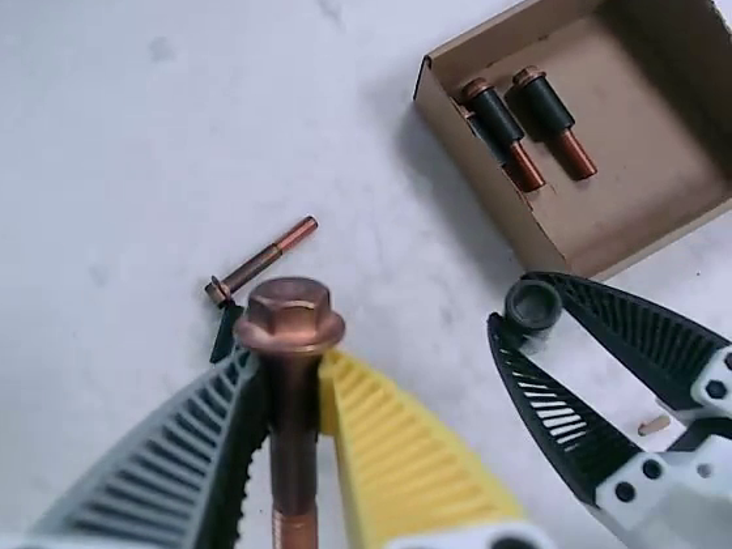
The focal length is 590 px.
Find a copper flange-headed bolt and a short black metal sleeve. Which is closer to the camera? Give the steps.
Copper flange-headed bolt: pixel (289, 324), depth ≈ 11.7 cm
Short black metal sleeve: pixel (539, 96), depth ≈ 34.7 cm
Comparison: 11.7 < 34.7
Closer: copper flange-headed bolt
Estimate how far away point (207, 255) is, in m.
0.343
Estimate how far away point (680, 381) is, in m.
0.180
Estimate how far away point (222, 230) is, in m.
0.346
